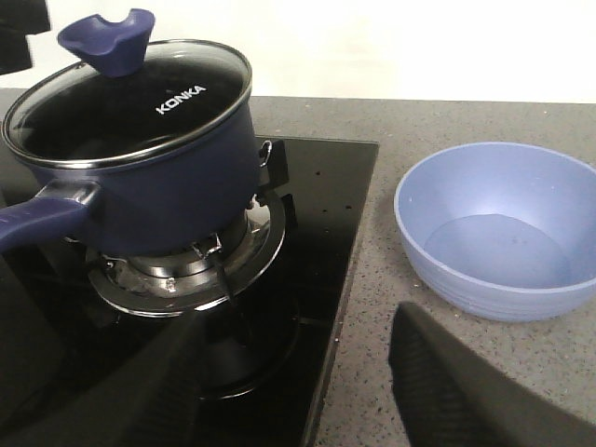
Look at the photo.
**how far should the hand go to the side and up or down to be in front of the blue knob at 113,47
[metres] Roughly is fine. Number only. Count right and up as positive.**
(-0.11, 0.07)

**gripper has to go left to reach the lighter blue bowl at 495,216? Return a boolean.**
false

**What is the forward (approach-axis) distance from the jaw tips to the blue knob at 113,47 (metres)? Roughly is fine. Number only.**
0.20

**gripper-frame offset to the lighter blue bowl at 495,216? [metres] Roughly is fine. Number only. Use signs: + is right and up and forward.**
(0.16, -0.06, 0.25)

